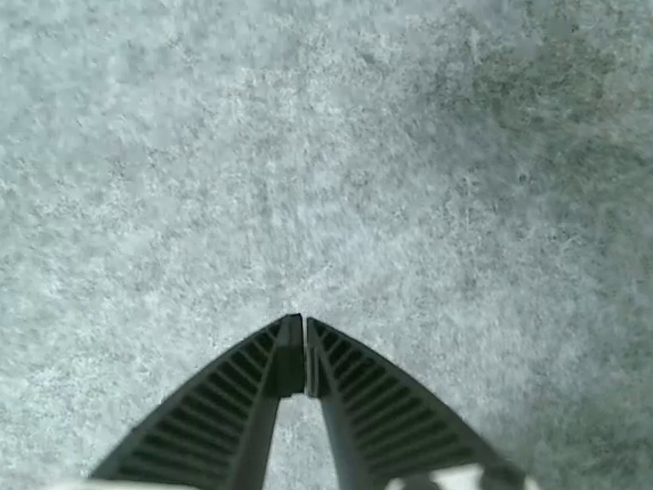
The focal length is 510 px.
Query: How much distance separates the camera from the spot at pixel 293,197? I need it in mm. Digits only.
Result: 231
Query: How far is the spot at pixel 45,134 from me, looking through this camera? I need it in mm. Digits only.
Result: 241
Query: How far off is the spot at pixel 556,487 from whoever took this picture? I need it in mm. Digits only.
Result: 232
Query: Where along the depth axis is the spot at pixel 305,143, counting from the camera? I need it in mm. Digits only.
Result: 227
Query: Estimate the distance from the camera to the spot at pixel 451,123. I need it in mm. Digits only.
Result: 219
